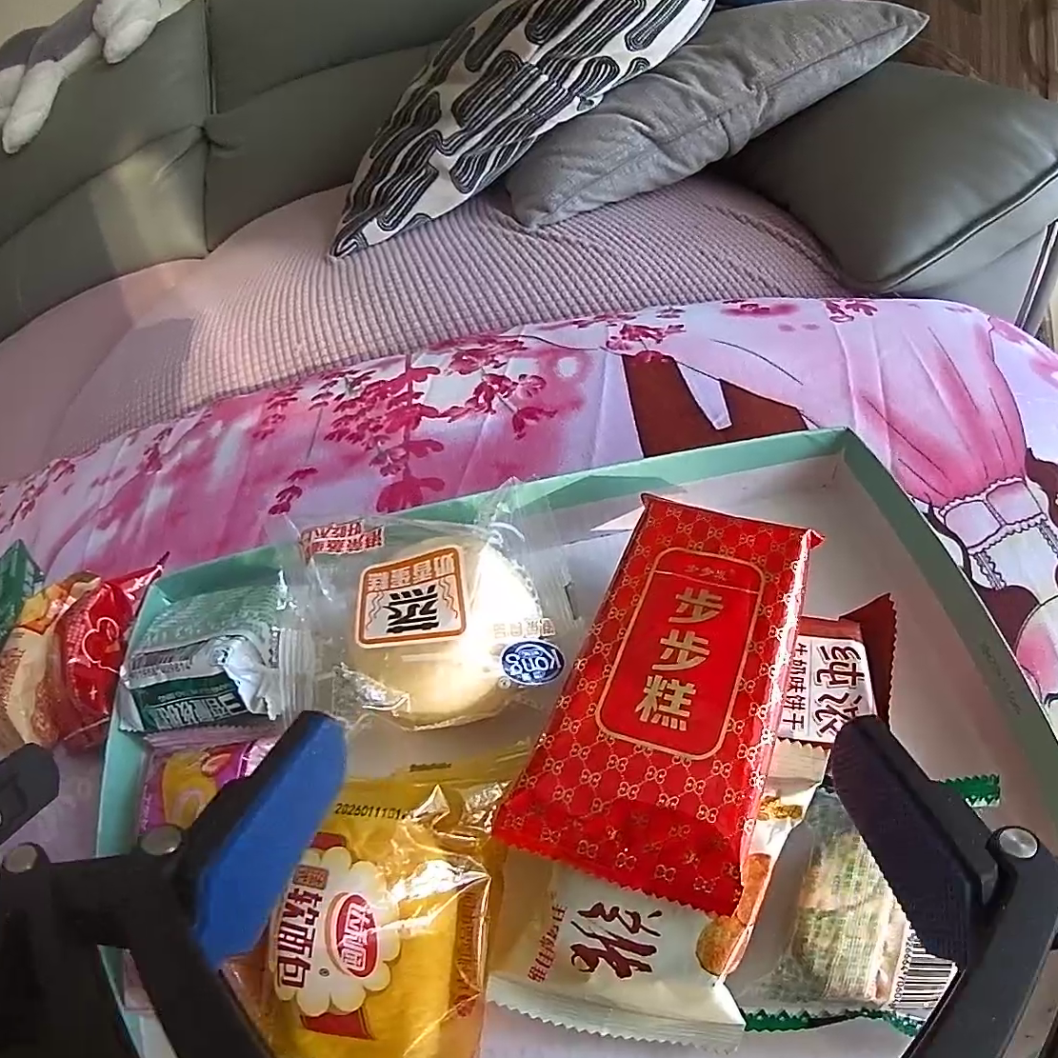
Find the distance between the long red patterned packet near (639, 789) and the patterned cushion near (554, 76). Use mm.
441
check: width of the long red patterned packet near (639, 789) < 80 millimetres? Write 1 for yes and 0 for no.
1
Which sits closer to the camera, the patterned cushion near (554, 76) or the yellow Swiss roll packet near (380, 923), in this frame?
yellow Swiss roll packet
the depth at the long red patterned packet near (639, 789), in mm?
128
